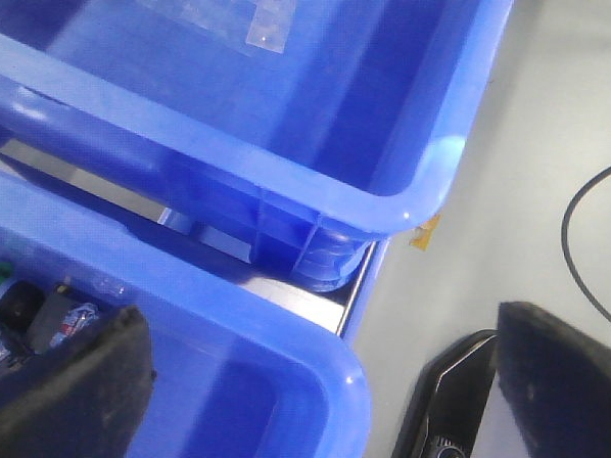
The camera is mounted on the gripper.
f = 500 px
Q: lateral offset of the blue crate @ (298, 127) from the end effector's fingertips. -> 13 mm left.
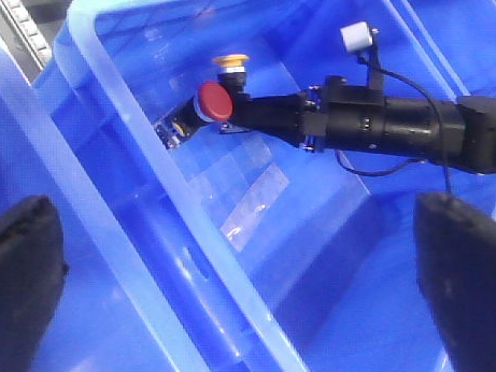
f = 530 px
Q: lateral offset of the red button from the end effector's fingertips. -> 13 mm left.
